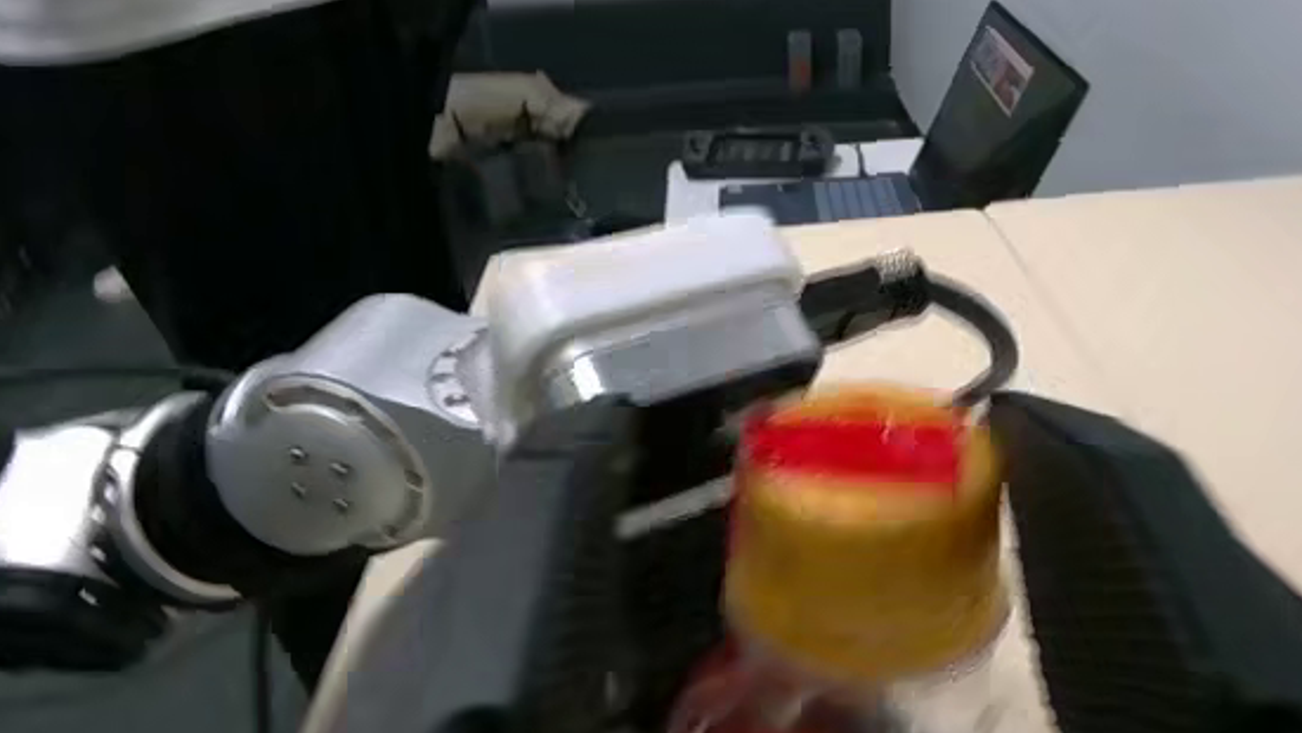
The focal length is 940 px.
What's the actual width across the yellowish cap at 863,578?
2.9 cm
I want to know how far the yellowish cap at 863,578 is from the camera.
9.6 cm
Please tell me the depth of the laptop at 1012,100 as seen from the camera.
91.1 cm
